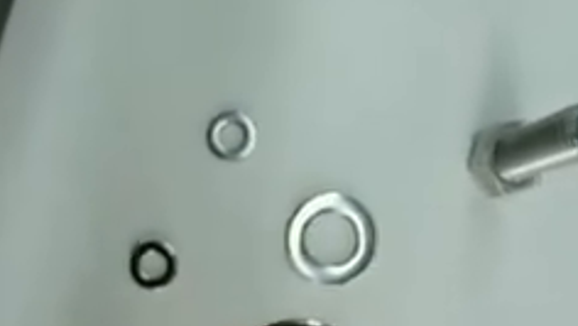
width across the washer near (336,204) ... 34 mm.
the washer near (336,204) range from camera ... 205 mm.
